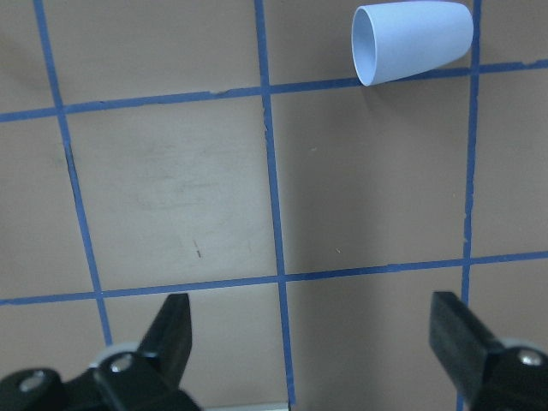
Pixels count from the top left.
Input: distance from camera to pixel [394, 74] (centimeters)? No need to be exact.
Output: 41 cm.
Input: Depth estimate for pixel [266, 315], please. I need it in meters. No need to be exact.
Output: The camera is 0.53 m from pixel [266, 315].
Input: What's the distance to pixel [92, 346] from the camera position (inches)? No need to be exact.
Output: Its depth is about 21 in.
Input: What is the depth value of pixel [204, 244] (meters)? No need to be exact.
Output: It's 0.50 m away.
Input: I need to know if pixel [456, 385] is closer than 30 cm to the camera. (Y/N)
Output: Y
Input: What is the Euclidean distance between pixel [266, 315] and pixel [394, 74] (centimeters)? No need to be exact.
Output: About 33 cm apart.
